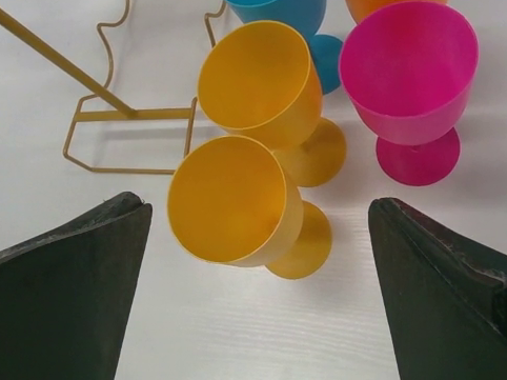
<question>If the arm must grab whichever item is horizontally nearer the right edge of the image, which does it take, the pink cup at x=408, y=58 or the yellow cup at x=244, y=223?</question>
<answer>the pink cup</answer>
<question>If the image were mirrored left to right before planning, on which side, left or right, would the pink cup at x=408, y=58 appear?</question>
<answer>left</answer>
